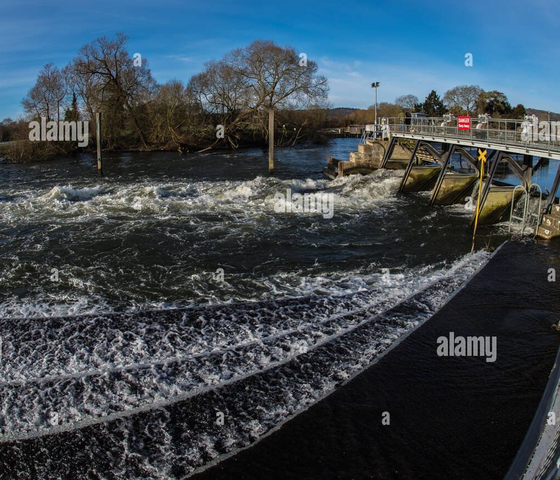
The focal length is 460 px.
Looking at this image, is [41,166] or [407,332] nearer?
[407,332]

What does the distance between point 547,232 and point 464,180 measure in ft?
28.2

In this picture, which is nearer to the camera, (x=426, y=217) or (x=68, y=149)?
(x=426, y=217)

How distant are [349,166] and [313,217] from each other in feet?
45.8

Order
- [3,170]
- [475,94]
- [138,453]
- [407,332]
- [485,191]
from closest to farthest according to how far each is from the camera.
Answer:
[138,453], [407,332], [485,191], [3,170], [475,94]

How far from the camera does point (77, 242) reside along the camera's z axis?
51.1ft

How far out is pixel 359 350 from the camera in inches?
313

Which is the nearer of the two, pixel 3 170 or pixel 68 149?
pixel 3 170

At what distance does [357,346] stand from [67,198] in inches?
783

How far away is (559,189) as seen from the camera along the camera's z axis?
95.4 ft

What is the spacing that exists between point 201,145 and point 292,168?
25507 mm

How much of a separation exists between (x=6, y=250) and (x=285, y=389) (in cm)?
1198

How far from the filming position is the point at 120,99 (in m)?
61.7

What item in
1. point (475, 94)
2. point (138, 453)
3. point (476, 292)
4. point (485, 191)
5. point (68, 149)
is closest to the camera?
point (138, 453)

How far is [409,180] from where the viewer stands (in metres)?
25.9

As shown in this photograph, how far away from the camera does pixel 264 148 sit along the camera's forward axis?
67.1 m

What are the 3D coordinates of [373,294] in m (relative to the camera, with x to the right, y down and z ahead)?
(2.16, 1.26, 10.59)

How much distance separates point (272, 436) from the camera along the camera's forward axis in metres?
5.87

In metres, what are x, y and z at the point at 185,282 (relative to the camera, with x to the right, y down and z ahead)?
(-2.33, 1.05, 11.57)

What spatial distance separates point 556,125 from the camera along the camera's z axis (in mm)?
17168

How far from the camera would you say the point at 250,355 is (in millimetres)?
7919

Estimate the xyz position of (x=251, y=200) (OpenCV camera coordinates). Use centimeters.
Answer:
(-140, -201, 2310)

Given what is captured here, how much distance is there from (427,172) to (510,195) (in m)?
8.34
